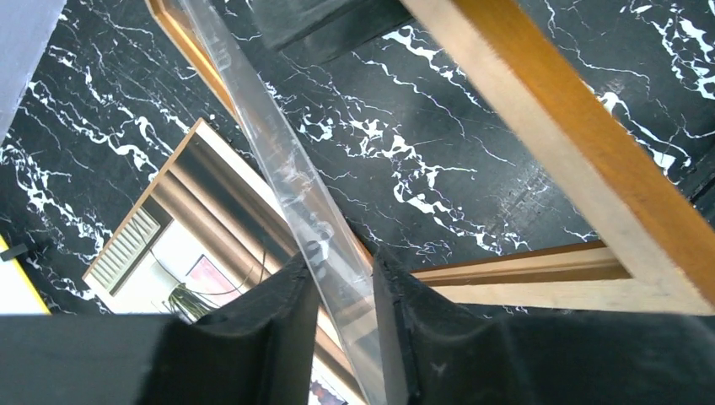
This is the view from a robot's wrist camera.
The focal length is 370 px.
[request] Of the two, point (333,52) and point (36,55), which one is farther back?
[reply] point (36,55)
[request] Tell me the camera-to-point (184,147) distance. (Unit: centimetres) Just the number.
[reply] 45.6
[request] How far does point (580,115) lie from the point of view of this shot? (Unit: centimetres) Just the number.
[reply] 11.2
